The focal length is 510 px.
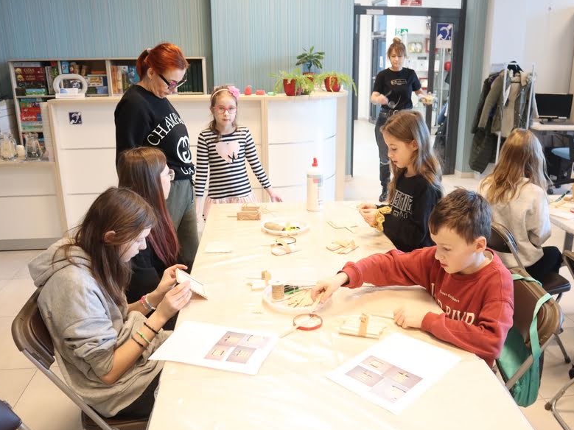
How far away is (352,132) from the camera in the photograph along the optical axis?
657 cm

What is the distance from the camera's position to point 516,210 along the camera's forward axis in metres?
2.53

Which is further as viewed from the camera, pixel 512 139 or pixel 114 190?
pixel 512 139

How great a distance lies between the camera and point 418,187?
84.9 inches

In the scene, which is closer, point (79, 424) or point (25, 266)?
point (79, 424)

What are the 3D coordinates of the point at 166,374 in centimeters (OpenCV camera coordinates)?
(-31, 41, 131)

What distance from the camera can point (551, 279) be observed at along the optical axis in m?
2.59

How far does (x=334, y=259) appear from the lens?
2.02 m

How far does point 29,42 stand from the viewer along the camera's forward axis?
5937mm

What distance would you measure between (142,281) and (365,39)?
884cm

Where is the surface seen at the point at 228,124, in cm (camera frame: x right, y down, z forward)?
(-35, -55, 311)

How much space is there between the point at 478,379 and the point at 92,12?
5980mm

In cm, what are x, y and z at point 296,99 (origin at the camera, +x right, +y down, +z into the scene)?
(9, -99, 434)

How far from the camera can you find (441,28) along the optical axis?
6429mm

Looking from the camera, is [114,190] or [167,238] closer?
[114,190]

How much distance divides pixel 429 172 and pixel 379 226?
32 cm

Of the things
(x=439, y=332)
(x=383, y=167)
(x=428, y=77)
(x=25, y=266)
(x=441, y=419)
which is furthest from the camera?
(x=428, y=77)

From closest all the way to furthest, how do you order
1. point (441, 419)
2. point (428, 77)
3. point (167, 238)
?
1. point (441, 419)
2. point (167, 238)
3. point (428, 77)

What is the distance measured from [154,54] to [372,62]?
804 cm

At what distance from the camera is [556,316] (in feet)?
4.86

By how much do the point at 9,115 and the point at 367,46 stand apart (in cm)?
645

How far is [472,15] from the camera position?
625 cm

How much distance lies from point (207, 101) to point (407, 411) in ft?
11.7
